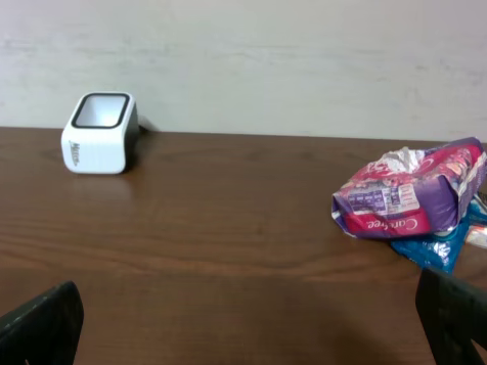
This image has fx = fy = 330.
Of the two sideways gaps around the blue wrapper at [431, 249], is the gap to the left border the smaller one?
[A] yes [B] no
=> B
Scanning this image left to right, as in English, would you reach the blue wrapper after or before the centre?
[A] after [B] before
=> A
